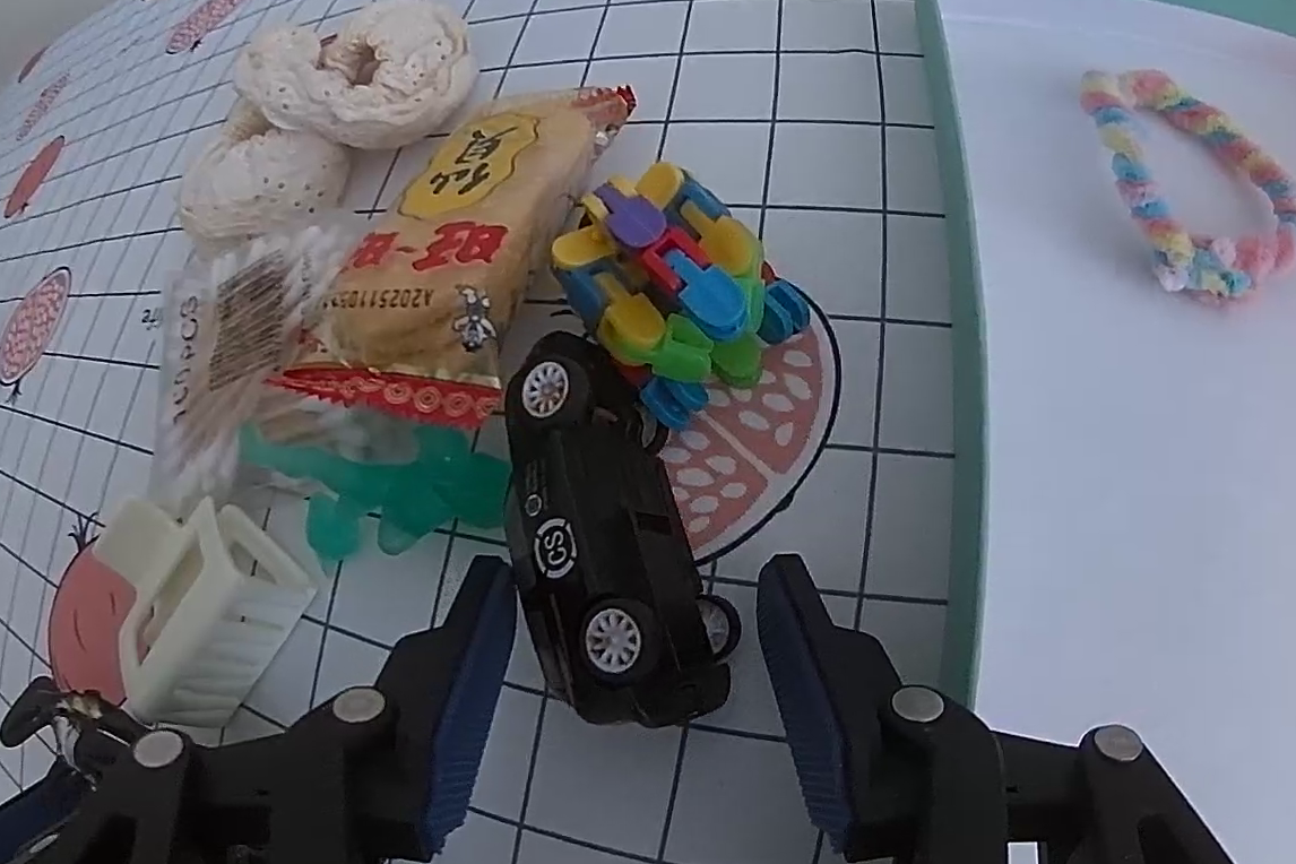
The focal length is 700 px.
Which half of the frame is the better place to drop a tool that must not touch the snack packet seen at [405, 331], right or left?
Right
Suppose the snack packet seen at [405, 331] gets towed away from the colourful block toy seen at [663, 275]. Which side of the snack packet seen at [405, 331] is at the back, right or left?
Right
